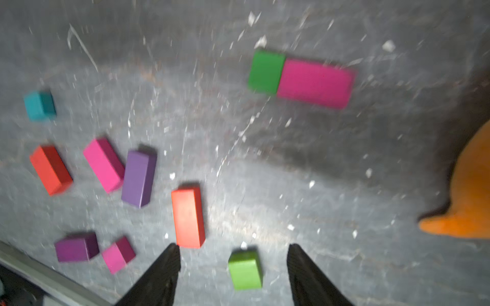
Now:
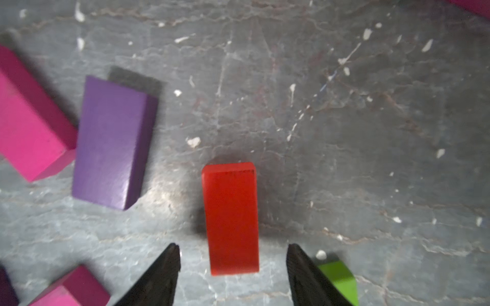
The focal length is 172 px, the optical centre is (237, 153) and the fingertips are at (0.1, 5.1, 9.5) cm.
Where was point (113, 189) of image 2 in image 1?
[136, 198]
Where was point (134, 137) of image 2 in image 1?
[144, 175]
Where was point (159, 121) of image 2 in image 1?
[157, 166]
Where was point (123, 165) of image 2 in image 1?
[140, 188]
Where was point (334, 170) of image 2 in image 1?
[245, 192]
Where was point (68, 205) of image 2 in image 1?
[120, 205]
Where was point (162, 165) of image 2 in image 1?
[158, 187]
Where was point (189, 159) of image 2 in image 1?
[170, 184]
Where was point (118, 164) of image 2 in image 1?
[139, 187]
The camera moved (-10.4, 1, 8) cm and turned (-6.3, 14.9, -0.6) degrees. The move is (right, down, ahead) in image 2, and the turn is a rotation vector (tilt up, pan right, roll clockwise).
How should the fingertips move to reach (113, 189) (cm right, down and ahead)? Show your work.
Same point in image 1: (136, 198)
Lens distortion: small
Corrected for the turn = (136, 198) rotated by (6.3, -14.9, 0.6) degrees = (67, 184)
Shift in x = 67 - 113 = -46 px
Pixels from centre = 67 - 237 = -170 px
Depth = (focal length * move right - pixels from centre * move ahead) / shift = (172 * (-10.4) - (-170) * 8) / (-46) = (-1788.8 - (-1360)) / (-46) = -428.8 / (-46) = 9.3 cm
Right of the camera: about -6.7 cm
Down from the camera: about 1.8 cm
From the fingertips = (right, down, depth) - fingertips = (-6.7, 1.8, 9.3) - (0.1, 5.1, 9.5) = (-6.8, -3.3, -0.2) cm
Between the fingers? no
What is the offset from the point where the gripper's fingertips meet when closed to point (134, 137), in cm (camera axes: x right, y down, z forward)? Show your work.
Same point in image 1: (144, 175)
Lens distortion: small
Corrected for the turn = (144, 175) rotated by (6.3, -14.9, 0.6) degrees = (76, 157)
Shift in x = 76 - 134 = -58 px
Pixels from centre = 76 - 237 = -161 px
Depth = (focal length * move right - pixels from centre * move ahead) / shift = (172 * (-10.4) - (-161) * 8) / (-58) = (-1788.8 - (-1288)) / (-58) = -500.8 / (-58) = 8.6 cm
Right of the camera = (x - centre x) * depth / focal length = (134 - 237) * 8.6 / 172 = -5.1 cm
Down from the camera = (y - centre y) * depth / focal length = (137 - 153) * 8.6 / 172 = -0.8 cm
From the fingertips = (right, down, depth) - fingertips = (-5.1, -0.8, 8.6) - (0.1, 5.1, 9.5) = (-5.2, -5.9, -0.9) cm
Between the fingers? no
